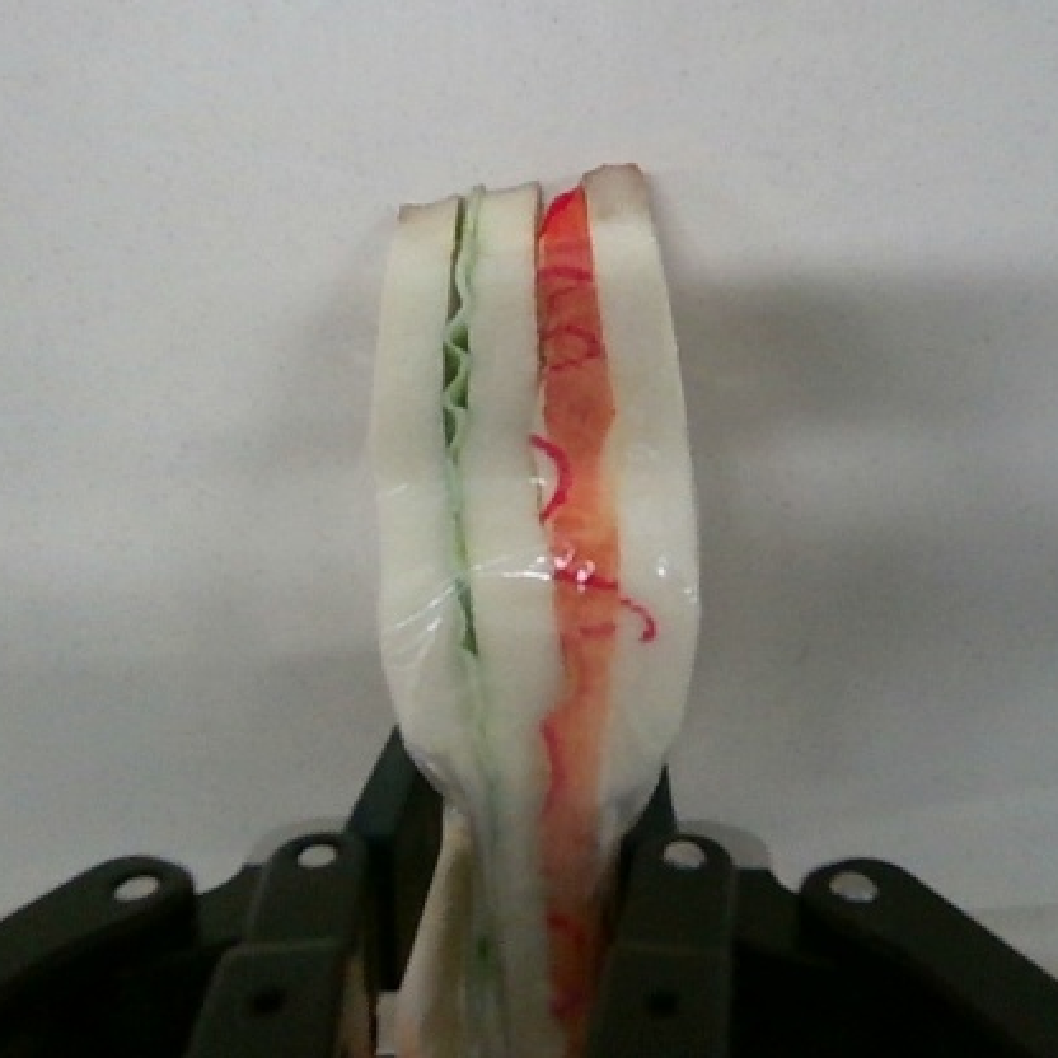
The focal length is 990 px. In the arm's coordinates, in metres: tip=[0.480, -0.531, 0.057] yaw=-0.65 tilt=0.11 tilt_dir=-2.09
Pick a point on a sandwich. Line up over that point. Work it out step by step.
Sandwich: pixel (540, 604)
Going straight down, the gripper lands at: (531, 776)
Gap right in the image ≈ 0.004 m
Gap up in the image ≈ 0.042 m
Image right, in the arm's axes = (cos(yaw), sin(yaw)) = (cos(-0.65), sin(-0.65)) = (0.796, -0.605)
Image up, in the arm's axes = (-sin(yaw), cos(yaw)) = (0.605, 0.796)
Move = gap right · image right + gap up · image up = 0.004 · (0.796, -0.605) + 0.042 · (0.605, 0.796) = (0.029, 0.031) m
Target = tip + move = (0.480, -0.531) + (0.029, 0.031) = (0.509, -0.500) m
Length of the move = √(0.029² + 0.031²) = 0.042 m
Lined up before the move (within 0.02 m)? 0.042 ≥ 0.02, so no
